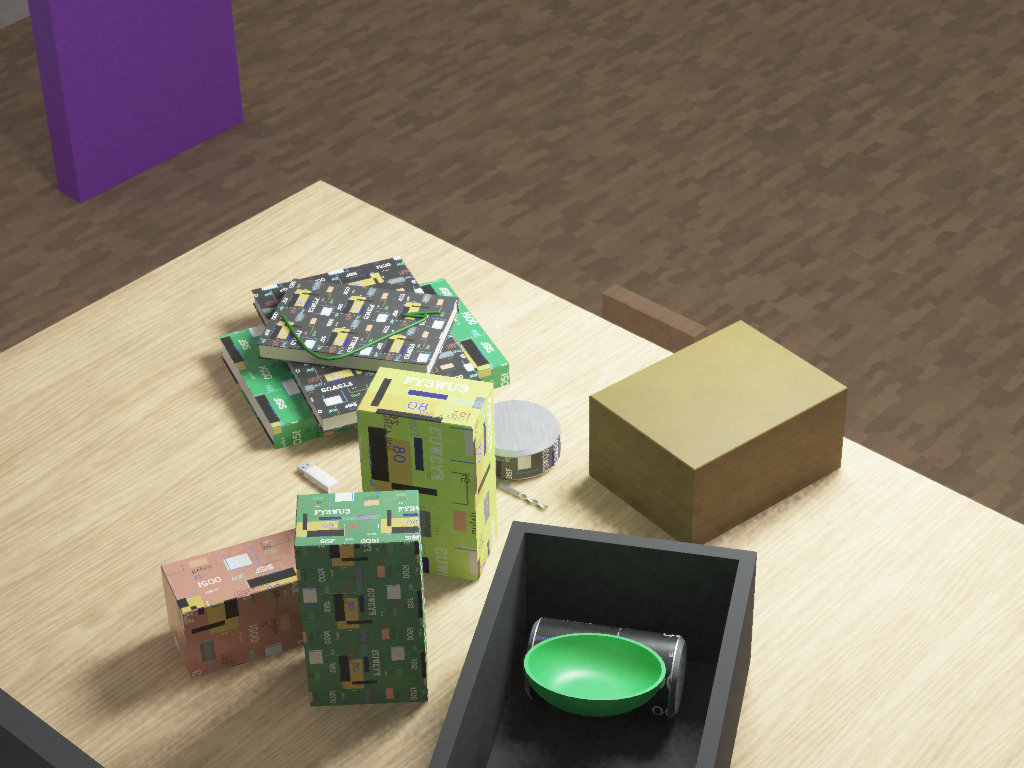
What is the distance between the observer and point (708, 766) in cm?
158.2

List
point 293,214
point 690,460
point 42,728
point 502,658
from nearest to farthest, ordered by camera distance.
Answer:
point 42,728, point 502,658, point 690,460, point 293,214

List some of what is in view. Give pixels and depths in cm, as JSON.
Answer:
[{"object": "plug", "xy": [318, 477], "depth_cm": 203.6}]

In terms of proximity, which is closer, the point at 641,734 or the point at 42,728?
the point at 42,728

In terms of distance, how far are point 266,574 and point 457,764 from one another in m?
0.287

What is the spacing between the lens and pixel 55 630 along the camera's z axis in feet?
6.191

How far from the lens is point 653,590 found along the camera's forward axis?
1.801 meters

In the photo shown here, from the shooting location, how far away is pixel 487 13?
4.694 metres

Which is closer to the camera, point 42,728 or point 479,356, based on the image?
point 42,728

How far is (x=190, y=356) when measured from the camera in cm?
220.8

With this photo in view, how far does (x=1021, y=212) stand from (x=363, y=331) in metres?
2.182

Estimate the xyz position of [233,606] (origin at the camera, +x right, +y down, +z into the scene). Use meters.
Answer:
(-0.228, 0.182, 1.810)

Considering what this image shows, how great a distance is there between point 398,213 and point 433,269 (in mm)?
1743

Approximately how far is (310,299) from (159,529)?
30.7 cm

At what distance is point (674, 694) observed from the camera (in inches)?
68.82

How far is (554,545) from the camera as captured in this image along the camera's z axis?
1.796 m

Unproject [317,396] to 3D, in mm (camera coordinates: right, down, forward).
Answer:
(-182, 12, 2078)

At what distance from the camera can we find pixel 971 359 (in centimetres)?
365.5
